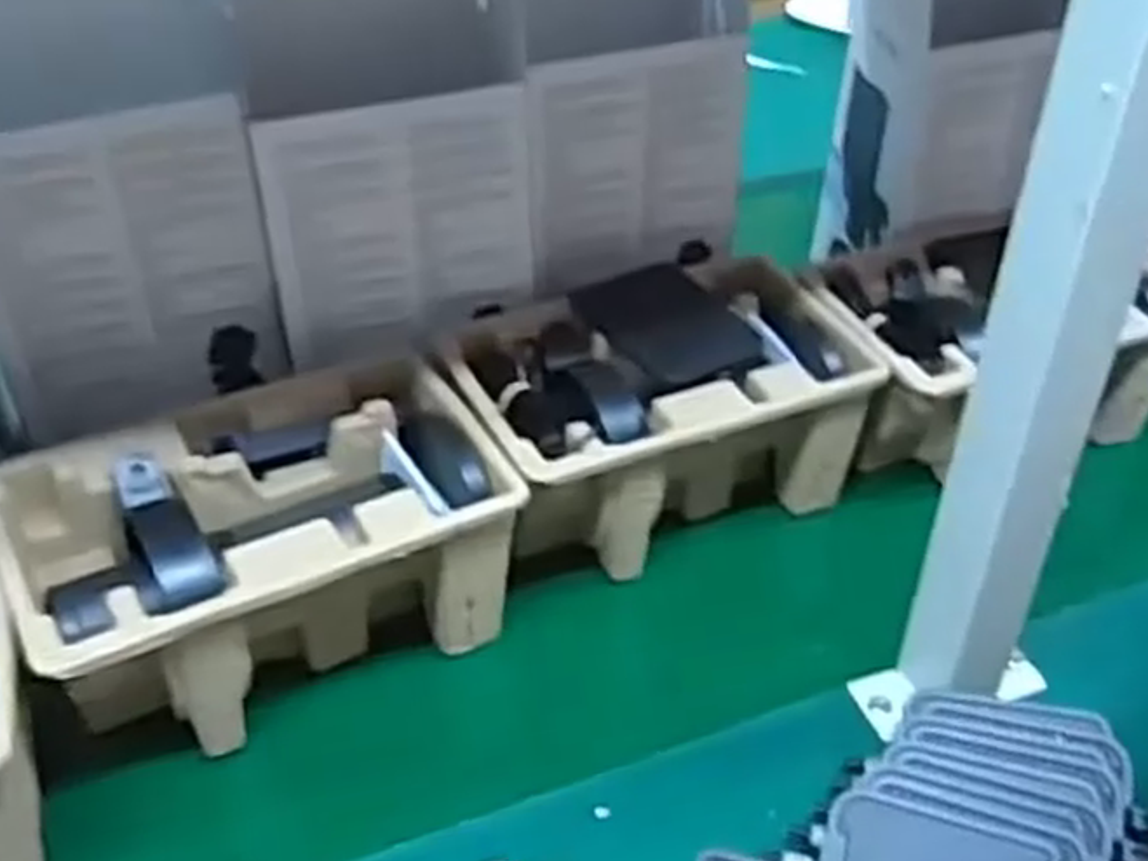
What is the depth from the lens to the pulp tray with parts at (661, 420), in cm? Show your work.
Edge pixels: (521, 511), (882, 381)
True span parallel to the image plane ≈ 22.4 cm
Apparent span = √((882 - 521)² + (511 - 381)²) = 384 px
Focal length ≈ 1230 px
Depth = focal length × true span / apparent span = 1230 × 22.4 / 384 = 71.8 cm
